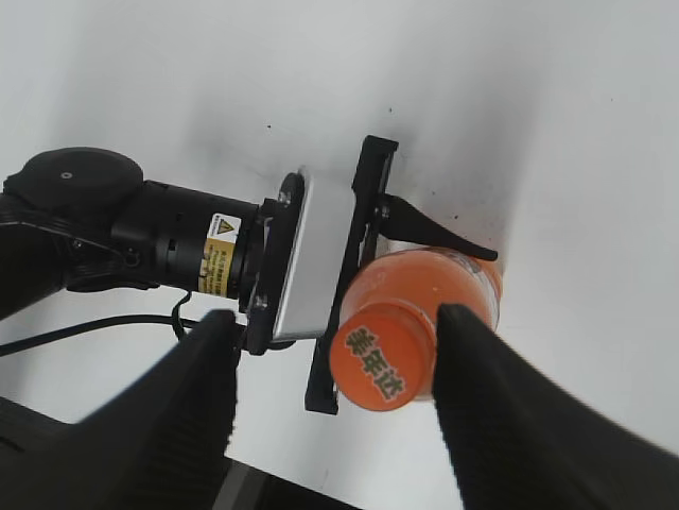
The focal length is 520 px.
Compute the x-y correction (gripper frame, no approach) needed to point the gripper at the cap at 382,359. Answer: Just 0.5 inches to the right and 0.8 inches down.
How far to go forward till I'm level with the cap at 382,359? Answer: Close to 0.9 inches.
